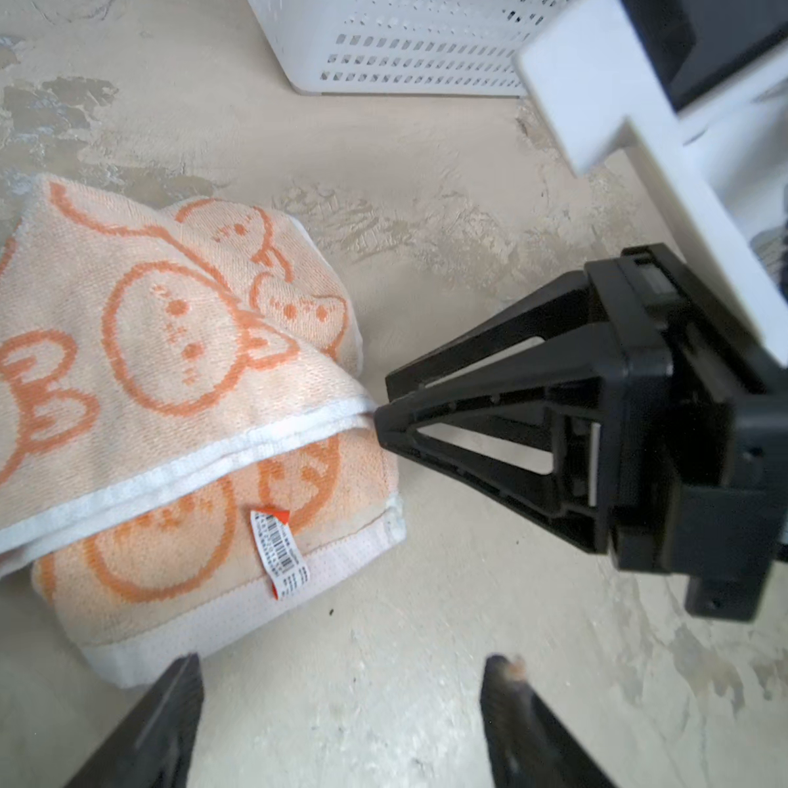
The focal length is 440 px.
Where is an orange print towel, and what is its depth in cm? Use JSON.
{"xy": [146, 400], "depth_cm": 14.3}
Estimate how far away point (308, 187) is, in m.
0.285
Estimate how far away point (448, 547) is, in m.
0.215
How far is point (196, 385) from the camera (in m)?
0.145
